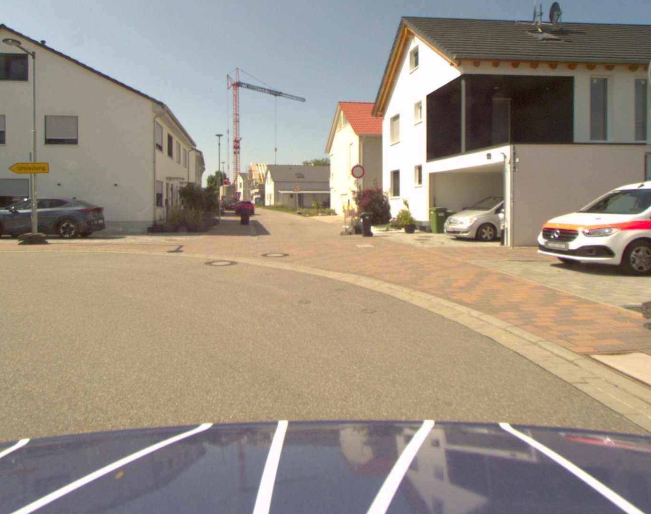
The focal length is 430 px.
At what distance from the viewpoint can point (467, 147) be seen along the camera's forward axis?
1562cm

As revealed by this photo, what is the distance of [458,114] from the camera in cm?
1859

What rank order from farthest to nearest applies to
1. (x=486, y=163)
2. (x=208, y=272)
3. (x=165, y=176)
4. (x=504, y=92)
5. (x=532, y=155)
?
(x=165, y=176)
(x=504, y=92)
(x=486, y=163)
(x=532, y=155)
(x=208, y=272)

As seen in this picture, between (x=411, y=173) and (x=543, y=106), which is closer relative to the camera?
(x=543, y=106)

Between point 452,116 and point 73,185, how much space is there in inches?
671

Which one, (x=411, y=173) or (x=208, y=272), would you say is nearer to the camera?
(x=208, y=272)

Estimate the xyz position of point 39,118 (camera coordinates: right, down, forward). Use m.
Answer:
(-12.74, -6.14, 17.48)

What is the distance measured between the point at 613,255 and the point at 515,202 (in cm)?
535

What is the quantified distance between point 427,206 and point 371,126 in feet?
42.5

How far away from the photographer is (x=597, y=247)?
8.10 m

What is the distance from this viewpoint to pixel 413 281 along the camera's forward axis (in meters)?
8.51

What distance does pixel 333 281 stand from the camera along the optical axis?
28.8 ft

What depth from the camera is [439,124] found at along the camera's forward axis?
18455 mm

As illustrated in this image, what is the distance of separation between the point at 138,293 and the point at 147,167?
12.9 meters

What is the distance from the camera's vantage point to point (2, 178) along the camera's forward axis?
17.6 m

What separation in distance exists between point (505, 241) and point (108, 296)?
10.9m

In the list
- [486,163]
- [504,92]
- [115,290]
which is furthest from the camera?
[504,92]

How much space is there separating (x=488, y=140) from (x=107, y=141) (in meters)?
16.9

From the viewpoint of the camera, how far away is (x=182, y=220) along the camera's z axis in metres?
20.2

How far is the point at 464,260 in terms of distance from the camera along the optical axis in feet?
36.5

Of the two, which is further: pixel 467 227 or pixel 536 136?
pixel 536 136

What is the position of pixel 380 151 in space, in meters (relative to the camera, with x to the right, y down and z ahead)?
(3.73, -7.31, 29.49)

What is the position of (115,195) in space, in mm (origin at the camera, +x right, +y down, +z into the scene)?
(-9565, -2798, 18604)
